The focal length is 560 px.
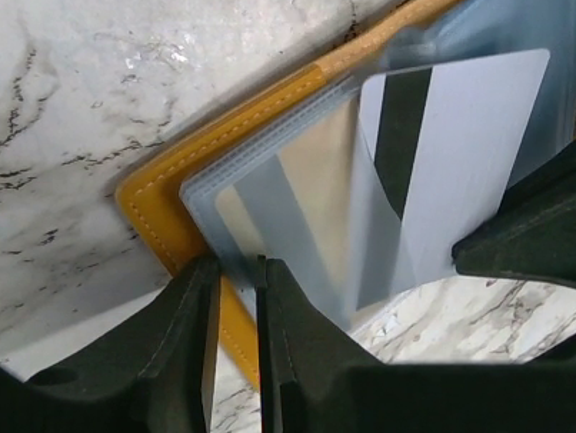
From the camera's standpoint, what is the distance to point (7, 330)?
13.3 cm

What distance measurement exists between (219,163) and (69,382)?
7.3 centimetres

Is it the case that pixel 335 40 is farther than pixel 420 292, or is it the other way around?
pixel 420 292

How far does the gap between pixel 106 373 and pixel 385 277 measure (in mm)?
124

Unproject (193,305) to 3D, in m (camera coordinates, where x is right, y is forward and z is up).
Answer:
(-0.018, 0.106, -0.017)

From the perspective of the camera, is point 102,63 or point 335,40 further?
point 335,40

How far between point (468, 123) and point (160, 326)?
0.336 ft

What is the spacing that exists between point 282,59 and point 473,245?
0.091 m

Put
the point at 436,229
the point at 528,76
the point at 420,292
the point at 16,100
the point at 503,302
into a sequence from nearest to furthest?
the point at 16,100 < the point at 528,76 < the point at 436,229 < the point at 420,292 < the point at 503,302

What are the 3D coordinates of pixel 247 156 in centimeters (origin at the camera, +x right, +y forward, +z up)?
(-1.0, 13.4, 1.4)

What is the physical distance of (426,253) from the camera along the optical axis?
0.187m

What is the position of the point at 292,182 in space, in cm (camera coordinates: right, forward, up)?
(0.1, 14.3, 0.9)

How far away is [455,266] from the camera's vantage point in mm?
195

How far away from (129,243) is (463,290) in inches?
6.10

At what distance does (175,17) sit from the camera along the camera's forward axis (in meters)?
0.118

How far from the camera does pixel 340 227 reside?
0.526 ft

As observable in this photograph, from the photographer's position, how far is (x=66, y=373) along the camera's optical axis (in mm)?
72

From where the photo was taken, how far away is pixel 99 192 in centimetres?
12.8

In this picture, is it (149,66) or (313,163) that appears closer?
(149,66)

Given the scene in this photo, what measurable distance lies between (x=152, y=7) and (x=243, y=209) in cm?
5.2

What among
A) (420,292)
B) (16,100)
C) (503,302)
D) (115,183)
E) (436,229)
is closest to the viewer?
(16,100)

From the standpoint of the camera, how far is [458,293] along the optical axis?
0.787 feet

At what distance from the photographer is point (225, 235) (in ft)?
0.466
